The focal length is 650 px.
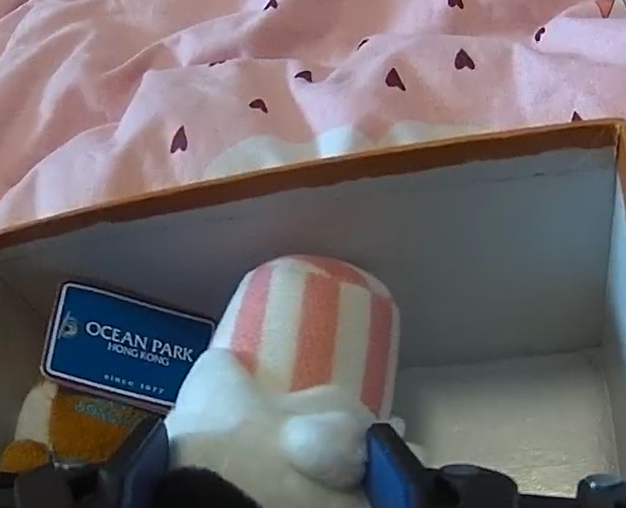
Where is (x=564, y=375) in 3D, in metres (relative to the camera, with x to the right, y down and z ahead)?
(0.089, 0.042, 0.216)

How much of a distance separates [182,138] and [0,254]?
11.9 centimetres

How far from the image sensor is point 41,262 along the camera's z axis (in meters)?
0.214

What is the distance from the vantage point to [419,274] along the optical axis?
201mm

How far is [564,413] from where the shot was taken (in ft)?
0.680

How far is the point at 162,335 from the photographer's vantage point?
0.215 metres

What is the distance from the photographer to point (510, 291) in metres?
0.202

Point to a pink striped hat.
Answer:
[304,358]

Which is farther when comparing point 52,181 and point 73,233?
point 52,181

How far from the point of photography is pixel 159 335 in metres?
0.215

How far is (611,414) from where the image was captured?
20.1cm

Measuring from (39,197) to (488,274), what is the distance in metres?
0.230

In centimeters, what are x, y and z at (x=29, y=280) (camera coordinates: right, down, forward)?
(-10.3, 0.9, 22.2)

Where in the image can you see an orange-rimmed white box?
(297, 170)

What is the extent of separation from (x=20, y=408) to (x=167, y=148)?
0.143 metres

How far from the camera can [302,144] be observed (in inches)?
11.77

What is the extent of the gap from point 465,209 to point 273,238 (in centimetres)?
5.7

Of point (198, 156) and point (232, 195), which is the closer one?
point (232, 195)
